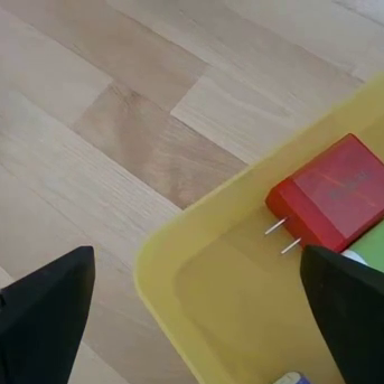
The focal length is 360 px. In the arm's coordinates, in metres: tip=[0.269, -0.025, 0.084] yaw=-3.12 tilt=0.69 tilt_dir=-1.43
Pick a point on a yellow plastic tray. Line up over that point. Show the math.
Yellow plastic tray: pixel (181, 263)
Spot straight below the gripper: (208, 290)
Offset right in the picture ≈ -0.014 m
Offset up in the picture ≈ 0.015 m
Picture right, in the arm's axes = (cos(yaw), sin(yaw)) = (cos(-3.12), sin(-3.12)) = (-1.000, -0.022)
Picture up, in the arm's axes = (-sin(yaw), cos(yaw)) = (0.022, -1.000)
Move = offset right * picture right + offset up * picture up = -0.014 * (-1.000, -0.022) + 0.015 * (0.022, -1.000) = (0.014, -0.015) m
Target = tip + move = (0.269, -0.025) + (0.014, -0.015) = (0.283, -0.040) m
Length of the move = sqrt(0.014^2 + (-0.015)^2) = 0.021 m
Already lined up (within 0.02 m)? 0.021 >= 0.02, so no
